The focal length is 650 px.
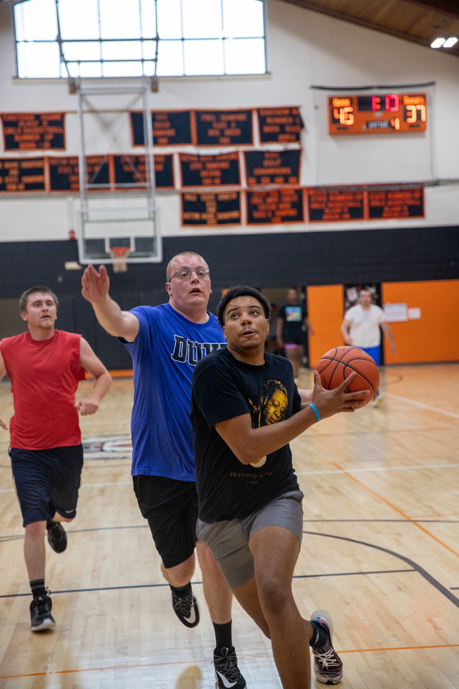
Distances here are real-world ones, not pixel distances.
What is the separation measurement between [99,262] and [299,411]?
13301 mm

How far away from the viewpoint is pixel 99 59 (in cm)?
1550

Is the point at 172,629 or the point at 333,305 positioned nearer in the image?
the point at 172,629

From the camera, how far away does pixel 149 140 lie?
50.9 ft

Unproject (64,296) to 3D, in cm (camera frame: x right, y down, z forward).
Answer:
(-421, -122, 1659)

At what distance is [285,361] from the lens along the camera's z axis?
2.59m

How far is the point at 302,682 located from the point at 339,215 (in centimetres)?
1591

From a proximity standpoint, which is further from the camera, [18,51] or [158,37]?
[18,51]

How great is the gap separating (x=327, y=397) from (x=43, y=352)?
2161 mm

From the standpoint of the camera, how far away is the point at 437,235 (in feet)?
57.0

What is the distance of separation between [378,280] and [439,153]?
370 centimetres

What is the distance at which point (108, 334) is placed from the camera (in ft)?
55.1

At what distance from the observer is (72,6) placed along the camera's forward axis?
15688 millimetres

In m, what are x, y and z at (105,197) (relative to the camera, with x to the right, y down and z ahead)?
(-3.13, -3.71, 16.42)

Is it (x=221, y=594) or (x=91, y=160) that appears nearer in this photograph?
(x=221, y=594)

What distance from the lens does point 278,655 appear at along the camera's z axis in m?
2.12

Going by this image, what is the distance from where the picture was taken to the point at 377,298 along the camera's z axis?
57.3 ft

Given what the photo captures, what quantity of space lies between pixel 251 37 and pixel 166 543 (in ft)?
53.2

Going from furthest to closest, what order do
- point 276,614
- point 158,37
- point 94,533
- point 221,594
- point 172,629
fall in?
point 158,37, point 94,533, point 172,629, point 221,594, point 276,614

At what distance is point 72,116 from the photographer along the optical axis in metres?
16.4

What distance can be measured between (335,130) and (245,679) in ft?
52.2

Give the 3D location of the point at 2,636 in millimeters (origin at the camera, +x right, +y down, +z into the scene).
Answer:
(-1130, 1458, 3252)

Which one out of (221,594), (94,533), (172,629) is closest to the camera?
(221,594)
